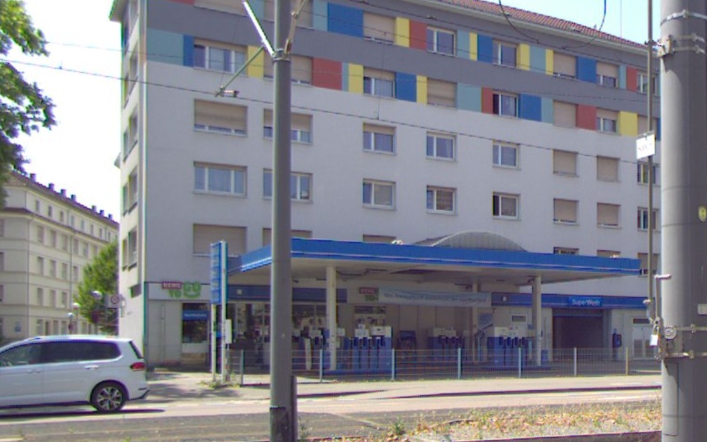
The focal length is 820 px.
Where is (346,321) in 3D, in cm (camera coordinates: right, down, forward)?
(-30, 490, 4273)

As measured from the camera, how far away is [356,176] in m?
43.6

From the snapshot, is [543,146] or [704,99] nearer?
[704,99]

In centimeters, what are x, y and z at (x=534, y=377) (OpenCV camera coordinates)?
(582, 484, 2596)

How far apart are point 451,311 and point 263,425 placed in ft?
108

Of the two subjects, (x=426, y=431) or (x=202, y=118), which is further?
(x=202, y=118)

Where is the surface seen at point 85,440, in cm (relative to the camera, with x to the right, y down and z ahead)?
(-350, 284, 1161)

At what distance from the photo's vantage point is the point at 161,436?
11.8m

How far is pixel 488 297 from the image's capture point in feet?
150

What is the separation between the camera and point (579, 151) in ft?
160

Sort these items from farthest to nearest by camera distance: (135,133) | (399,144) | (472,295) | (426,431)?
(399,144) → (135,133) → (472,295) → (426,431)

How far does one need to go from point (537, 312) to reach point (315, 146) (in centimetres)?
1560

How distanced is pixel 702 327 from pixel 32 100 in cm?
3812

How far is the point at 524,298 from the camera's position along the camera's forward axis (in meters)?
46.5

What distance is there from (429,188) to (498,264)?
27.6 ft

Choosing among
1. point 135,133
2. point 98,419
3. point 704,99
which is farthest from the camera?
point 135,133

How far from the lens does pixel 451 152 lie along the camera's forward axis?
45.8 m

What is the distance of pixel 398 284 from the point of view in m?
35.9

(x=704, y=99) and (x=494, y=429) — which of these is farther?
(x=494, y=429)

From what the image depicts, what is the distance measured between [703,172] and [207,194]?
37435mm

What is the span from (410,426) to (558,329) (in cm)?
4344

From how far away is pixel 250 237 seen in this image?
41.5 m

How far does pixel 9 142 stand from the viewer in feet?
126
